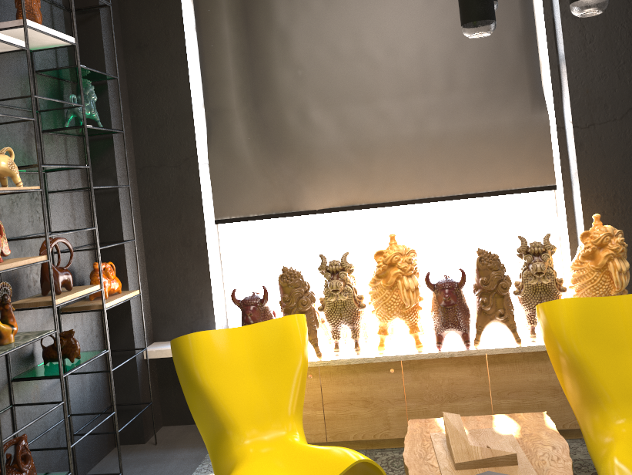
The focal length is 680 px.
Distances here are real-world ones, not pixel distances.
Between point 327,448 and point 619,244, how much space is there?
1.80m

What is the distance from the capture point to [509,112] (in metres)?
4.15

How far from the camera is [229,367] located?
3146 millimetres

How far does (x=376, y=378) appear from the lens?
381 cm

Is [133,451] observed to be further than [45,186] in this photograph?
Yes

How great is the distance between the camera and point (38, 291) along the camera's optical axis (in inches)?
143

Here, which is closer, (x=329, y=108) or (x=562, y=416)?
(x=562, y=416)

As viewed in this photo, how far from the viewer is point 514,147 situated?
13.7 ft

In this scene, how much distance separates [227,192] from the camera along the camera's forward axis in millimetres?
4461

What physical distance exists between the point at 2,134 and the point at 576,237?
10.8 ft

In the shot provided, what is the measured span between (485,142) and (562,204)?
24.4 inches

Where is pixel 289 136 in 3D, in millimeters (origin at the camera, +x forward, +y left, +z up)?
(4335, 168, 650)

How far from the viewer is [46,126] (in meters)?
3.81

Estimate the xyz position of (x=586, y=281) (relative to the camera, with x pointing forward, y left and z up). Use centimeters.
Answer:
(354, -140, -23)

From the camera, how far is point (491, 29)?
26.5 m

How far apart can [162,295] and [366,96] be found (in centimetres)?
188

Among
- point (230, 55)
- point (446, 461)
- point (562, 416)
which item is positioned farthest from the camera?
point (230, 55)

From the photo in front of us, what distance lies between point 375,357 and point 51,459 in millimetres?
1771

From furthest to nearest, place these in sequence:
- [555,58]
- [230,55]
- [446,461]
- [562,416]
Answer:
[230,55] → [555,58] → [562,416] → [446,461]

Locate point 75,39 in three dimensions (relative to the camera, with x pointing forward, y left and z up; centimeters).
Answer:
(366, 132, 108)

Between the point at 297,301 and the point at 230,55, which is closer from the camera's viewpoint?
the point at 297,301

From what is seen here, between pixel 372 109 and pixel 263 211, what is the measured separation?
0.97m

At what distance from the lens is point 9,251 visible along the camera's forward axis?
10.4 feet
